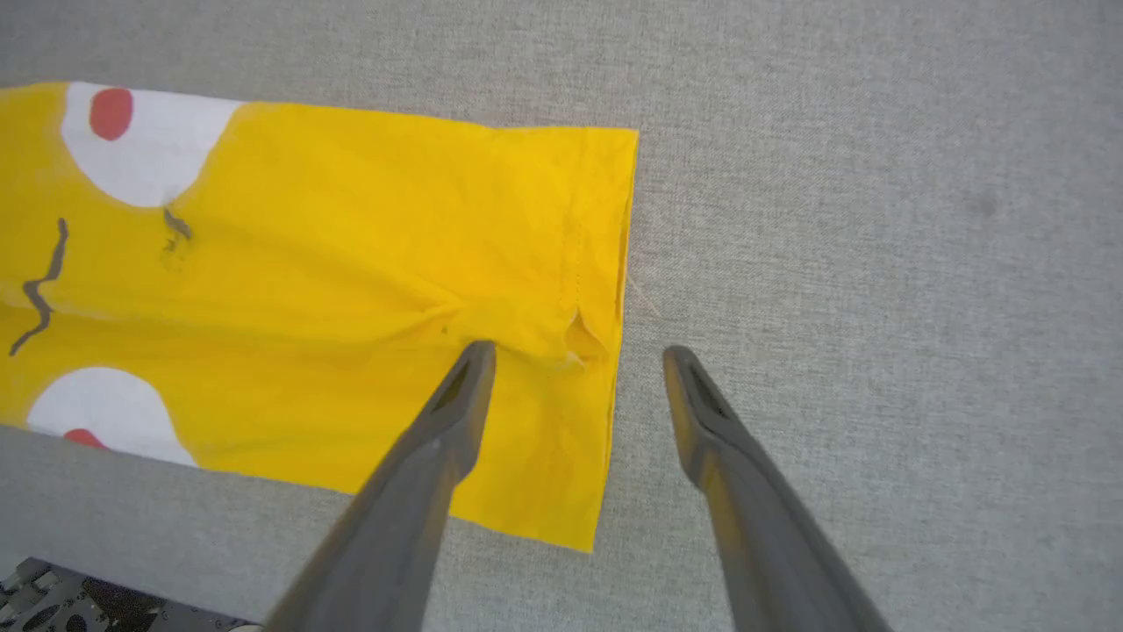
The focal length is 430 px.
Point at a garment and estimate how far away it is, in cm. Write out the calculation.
Location: (267, 253)
Opposite edges: (287, 480), (319, 107)
Apparent size = √((319 − 287)² + (480 − 107)²) = 374 px
Actual size ≈ 13.0 cm
Depth = focal length × actual size ÷ apparent size = 430 × 13.0 ÷ 374 = 14.9 cm
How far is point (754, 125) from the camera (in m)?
0.149
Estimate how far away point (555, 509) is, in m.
0.142
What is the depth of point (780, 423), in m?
0.141
